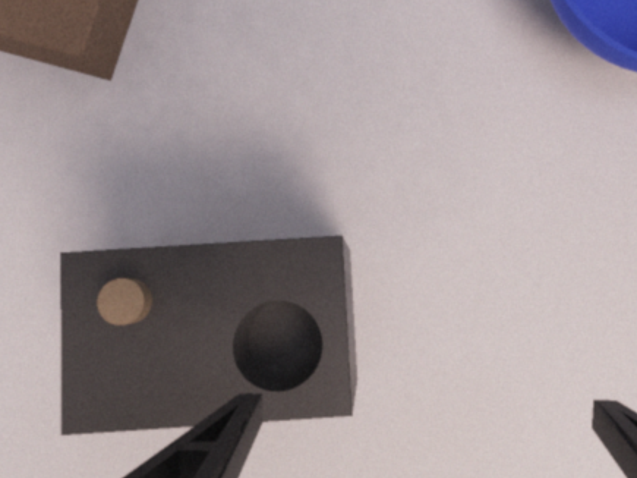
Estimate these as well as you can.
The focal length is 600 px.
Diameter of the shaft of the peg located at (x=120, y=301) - 0.5 inches
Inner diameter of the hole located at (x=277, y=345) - 1.1 inches
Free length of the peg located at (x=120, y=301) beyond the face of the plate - 0.3 inches
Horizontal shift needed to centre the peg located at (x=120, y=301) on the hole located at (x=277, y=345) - 1.9 inches
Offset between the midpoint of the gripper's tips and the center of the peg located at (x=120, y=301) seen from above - 3.6 inches
